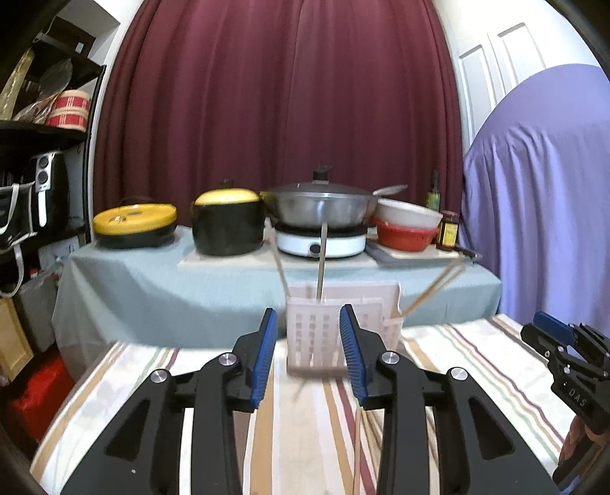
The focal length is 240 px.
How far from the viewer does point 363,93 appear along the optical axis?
843 millimetres

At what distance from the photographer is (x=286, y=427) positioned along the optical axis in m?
0.249

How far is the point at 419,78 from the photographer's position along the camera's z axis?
781 millimetres

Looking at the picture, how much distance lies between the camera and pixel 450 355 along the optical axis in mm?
373

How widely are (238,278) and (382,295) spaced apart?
31.8 centimetres

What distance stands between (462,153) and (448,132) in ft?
0.388

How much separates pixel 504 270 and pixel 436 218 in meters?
0.337

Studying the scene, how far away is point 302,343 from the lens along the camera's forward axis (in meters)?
0.331

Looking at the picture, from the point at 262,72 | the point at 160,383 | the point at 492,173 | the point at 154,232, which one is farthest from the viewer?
the point at 262,72

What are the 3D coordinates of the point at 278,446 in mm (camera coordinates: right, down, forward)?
(-37, 234, 217)

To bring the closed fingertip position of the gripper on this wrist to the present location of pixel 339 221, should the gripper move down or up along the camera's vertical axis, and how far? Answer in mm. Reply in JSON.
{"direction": "up", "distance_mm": 116}

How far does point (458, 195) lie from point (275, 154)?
818mm

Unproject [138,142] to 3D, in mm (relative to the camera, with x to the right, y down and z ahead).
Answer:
(-775, -521, 763)

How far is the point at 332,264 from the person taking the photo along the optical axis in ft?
1.881

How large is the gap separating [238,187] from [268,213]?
1.380 feet

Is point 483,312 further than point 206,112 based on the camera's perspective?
No

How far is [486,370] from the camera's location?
308 mm

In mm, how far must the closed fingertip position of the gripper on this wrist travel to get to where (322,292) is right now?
238

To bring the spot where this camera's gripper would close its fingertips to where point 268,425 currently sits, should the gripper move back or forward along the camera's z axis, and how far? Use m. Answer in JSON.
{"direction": "forward", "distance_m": 0.118}

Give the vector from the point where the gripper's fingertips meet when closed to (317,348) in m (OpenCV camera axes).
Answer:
(0.014, 0.103, 0.202)

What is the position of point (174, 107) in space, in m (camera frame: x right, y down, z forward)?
(-0.584, -0.652, 0.744)

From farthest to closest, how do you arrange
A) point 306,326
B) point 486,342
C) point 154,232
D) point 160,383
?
1. point 154,232
2. point 486,342
3. point 306,326
4. point 160,383

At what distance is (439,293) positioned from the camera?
52.1cm

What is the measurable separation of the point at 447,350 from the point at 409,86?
1130 mm

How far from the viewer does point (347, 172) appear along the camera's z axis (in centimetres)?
96.1

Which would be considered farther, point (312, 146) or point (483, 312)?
point (312, 146)

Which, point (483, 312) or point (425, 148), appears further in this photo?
point (425, 148)
